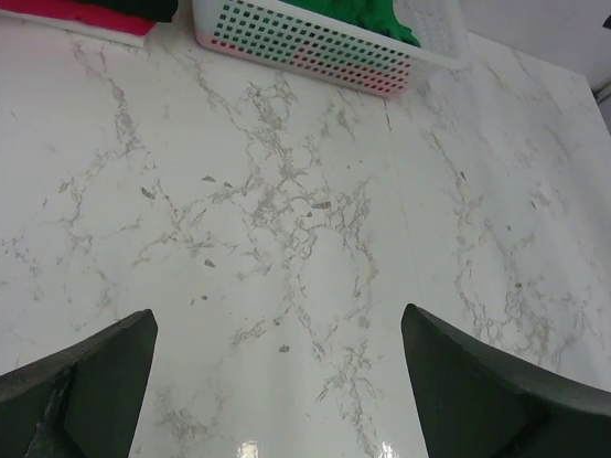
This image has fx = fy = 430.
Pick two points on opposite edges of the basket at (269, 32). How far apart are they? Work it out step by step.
Actual size ≈ 30.3 cm
Edges: (213, 48), (468, 48)
Apparent size = 468 - 213 = 255 px
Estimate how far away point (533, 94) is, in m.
0.746
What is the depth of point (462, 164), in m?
0.595
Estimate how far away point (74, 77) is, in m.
0.421
